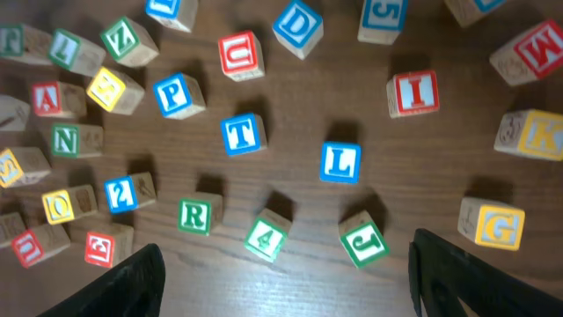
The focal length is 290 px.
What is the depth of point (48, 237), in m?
0.289
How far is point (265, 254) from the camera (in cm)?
24.1
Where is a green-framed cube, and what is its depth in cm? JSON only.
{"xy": [200, 207], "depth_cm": 24.8}
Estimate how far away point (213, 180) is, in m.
0.276
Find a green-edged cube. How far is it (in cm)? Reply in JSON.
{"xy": [362, 240], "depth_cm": 22.7}
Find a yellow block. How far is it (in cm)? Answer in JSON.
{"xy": [106, 88], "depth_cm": 25.6}
